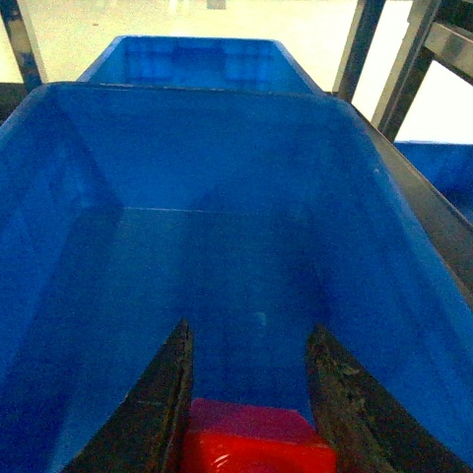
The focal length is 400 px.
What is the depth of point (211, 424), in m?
0.079
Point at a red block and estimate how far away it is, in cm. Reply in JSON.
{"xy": [230, 438], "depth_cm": 7.4}
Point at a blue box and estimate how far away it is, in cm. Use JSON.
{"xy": [162, 61], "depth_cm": 81.1}
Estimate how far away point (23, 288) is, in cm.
35.8
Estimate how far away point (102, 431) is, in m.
0.065
